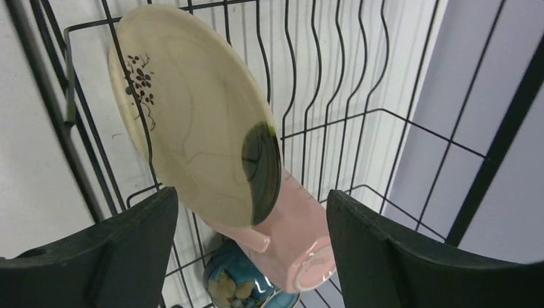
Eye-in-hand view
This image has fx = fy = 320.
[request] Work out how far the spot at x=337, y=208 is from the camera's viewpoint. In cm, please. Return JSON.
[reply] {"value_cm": 13.4}
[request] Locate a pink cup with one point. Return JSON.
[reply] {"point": [294, 239]}
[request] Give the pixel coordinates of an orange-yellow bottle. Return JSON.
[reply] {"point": null}
